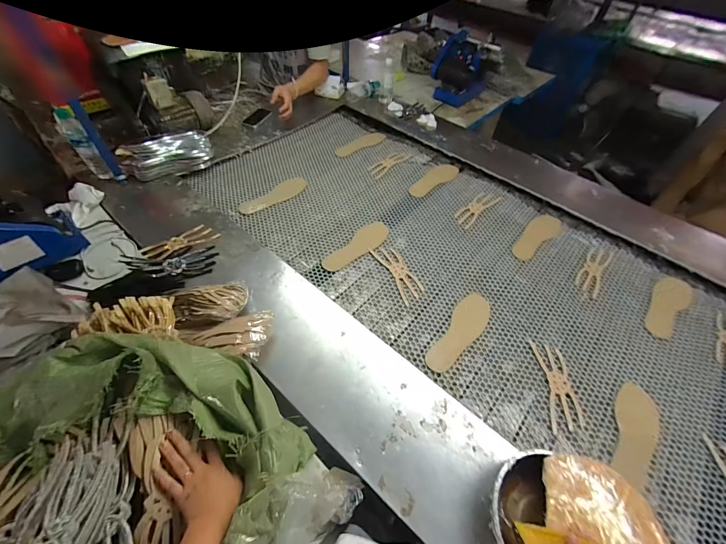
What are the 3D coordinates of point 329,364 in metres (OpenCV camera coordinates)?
(-0.075, 0.210, 0.703)

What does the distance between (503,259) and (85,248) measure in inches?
47.70

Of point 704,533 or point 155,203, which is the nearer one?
point 704,533

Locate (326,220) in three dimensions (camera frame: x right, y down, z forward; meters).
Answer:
(-0.124, -0.172, 1.043)

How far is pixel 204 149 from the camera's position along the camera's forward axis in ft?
3.766

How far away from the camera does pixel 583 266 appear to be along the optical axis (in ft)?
3.133

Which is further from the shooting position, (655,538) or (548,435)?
(548,435)

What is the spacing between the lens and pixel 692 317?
856mm

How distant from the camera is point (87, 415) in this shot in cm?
51.4

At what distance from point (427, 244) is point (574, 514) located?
703mm

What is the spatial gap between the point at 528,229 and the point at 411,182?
44.3cm

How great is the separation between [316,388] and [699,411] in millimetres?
868

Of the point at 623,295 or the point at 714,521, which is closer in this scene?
the point at 714,521

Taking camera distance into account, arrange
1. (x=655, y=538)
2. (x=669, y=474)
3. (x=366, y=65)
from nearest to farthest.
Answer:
(x=655, y=538)
(x=669, y=474)
(x=366, y=65)

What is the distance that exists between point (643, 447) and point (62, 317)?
1.292m

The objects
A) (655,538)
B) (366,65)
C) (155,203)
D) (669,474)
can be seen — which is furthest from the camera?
(366,65)

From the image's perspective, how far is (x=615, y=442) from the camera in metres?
0.659

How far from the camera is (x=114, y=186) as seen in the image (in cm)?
104.2

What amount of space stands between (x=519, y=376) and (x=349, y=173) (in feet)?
2.923

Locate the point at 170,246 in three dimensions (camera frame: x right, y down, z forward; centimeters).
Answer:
(-54.7, -7.2, 88.5)

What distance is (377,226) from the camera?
3.365ft

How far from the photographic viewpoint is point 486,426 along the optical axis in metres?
0.649

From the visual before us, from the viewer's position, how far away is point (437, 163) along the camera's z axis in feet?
4.122
